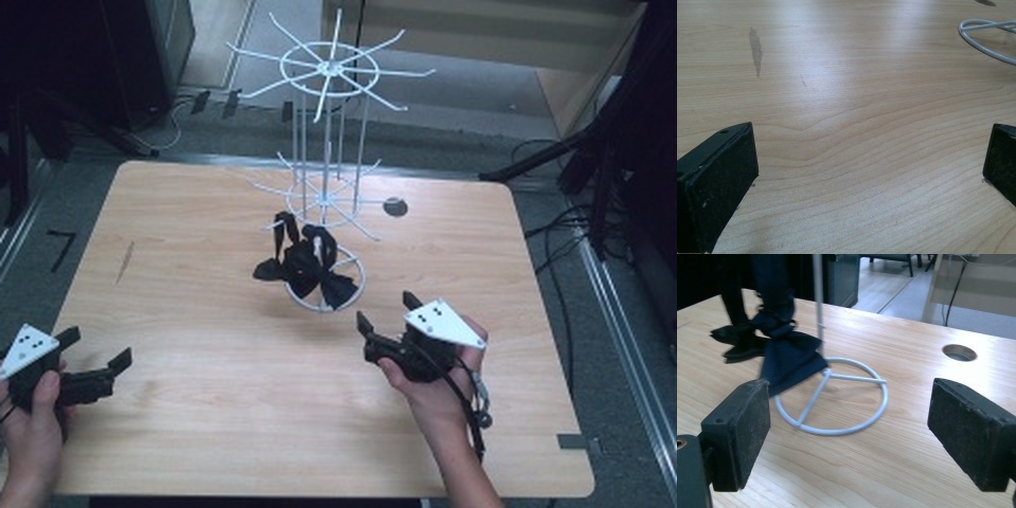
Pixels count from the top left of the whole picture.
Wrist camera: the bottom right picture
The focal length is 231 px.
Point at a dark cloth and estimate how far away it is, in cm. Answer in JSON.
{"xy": [784, 358], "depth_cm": 20.6}
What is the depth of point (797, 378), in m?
0.21
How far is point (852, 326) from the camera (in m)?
0.42
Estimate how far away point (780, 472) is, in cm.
20.5
